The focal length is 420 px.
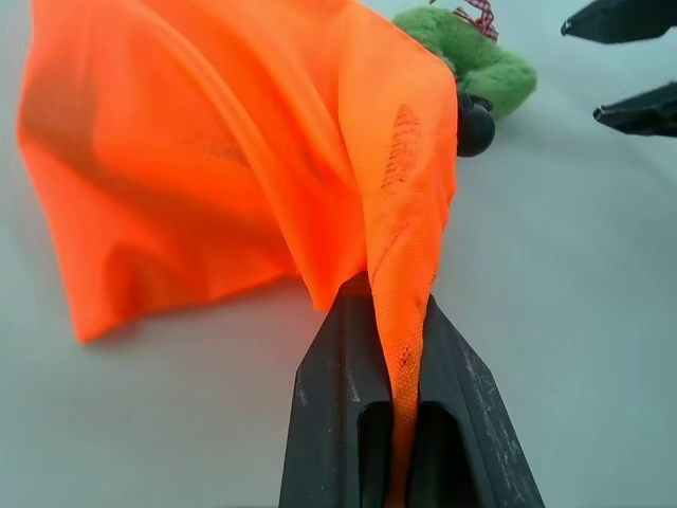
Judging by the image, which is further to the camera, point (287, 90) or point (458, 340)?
point (287, 90)

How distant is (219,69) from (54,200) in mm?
60

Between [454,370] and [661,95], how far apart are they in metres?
0.161

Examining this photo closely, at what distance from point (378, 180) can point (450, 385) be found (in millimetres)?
41

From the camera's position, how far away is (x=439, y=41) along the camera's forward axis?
0.195 meters

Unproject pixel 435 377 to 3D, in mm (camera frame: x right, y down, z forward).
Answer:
(14, 18, 62)

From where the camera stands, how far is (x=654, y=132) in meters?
0.165

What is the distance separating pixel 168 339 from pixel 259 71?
79 millimetres

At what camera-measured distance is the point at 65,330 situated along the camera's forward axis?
0.353 ft

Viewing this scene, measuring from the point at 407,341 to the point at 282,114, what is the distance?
7.6 cm

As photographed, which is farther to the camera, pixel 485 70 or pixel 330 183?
pixel 485 70

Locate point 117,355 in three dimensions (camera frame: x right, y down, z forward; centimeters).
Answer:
(-5.7, 2.6, 10.8)

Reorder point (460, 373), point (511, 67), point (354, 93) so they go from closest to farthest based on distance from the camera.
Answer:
point (460, 373), point (354, 93), point (511, 67)

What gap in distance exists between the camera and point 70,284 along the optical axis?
0.110 meters

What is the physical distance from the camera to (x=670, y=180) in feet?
0.810

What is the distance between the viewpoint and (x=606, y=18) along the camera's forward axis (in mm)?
177

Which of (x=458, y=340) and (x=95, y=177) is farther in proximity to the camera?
(x=95, y=177)

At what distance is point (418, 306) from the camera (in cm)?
6.9

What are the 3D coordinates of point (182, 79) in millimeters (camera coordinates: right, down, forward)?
(-46, -52, 122)

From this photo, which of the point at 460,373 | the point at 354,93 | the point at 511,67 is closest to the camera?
the point at 460,373

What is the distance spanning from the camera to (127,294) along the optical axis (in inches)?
4.47

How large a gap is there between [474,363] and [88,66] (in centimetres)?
13.9

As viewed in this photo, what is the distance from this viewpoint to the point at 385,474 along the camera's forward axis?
62 millimetres
